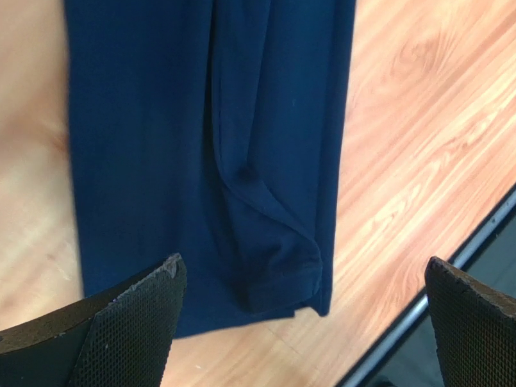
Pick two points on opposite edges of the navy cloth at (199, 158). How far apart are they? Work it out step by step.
Real span ≈ 17.2 cm
Opposite edges: (71, 158), (338, 158)
Span in the image = 338 - 71 = 267 px
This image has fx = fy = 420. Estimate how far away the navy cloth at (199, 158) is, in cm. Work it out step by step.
Distance from the camera = focal length * real span / span in the image = 420 * 17.2 / 267 = 27.1 cm
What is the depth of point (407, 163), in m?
0.335
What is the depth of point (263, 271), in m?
0.306
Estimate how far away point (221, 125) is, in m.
0.268
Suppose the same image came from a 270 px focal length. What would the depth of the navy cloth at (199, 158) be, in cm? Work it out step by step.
Distance from the camera = focal length * real span / span in the image = 270 * 17.2 / 267 = 17.4 cm
